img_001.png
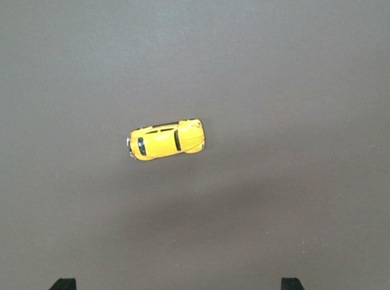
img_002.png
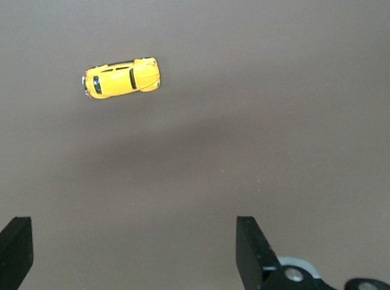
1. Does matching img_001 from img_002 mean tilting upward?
yes
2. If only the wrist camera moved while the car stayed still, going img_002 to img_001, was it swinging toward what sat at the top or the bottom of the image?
the top
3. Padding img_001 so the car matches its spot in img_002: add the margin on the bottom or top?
bottom
